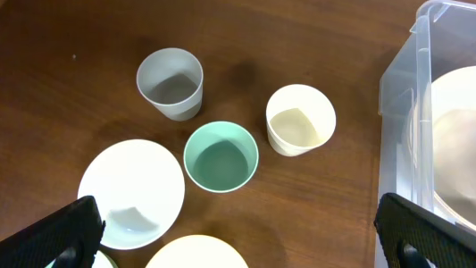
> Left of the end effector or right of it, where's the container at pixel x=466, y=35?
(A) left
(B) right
(B) right
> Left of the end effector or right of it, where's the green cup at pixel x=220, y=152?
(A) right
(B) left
(B) left
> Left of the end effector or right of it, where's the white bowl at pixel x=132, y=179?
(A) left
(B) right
(A) left
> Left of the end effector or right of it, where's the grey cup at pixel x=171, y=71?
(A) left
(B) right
(A) left
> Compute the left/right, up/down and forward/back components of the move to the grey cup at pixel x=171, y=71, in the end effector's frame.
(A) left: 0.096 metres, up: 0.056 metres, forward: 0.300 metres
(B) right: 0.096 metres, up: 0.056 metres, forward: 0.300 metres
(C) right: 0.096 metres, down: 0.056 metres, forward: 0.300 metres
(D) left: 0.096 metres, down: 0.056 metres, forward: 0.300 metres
(D) left: 0.096 metres, down: 0.056 metres, forward: 0.300 metres
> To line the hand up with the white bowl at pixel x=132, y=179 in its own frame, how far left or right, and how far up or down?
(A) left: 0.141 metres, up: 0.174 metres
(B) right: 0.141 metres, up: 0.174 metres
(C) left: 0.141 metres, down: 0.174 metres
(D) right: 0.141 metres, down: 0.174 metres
(C) left: 0.141 metres, down: 0.174 metres
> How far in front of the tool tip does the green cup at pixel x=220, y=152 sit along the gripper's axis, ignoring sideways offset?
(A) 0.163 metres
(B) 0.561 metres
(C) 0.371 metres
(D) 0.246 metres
(D) 0.246 metres
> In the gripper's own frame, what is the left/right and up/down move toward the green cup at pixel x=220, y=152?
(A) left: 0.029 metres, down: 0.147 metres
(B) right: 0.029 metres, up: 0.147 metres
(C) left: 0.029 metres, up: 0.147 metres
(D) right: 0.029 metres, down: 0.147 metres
(A) left: 0.029 metres, down: 0.147 metres
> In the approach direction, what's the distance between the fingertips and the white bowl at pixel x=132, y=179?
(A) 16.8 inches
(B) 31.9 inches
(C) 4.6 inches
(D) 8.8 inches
(D) 8.8 inches
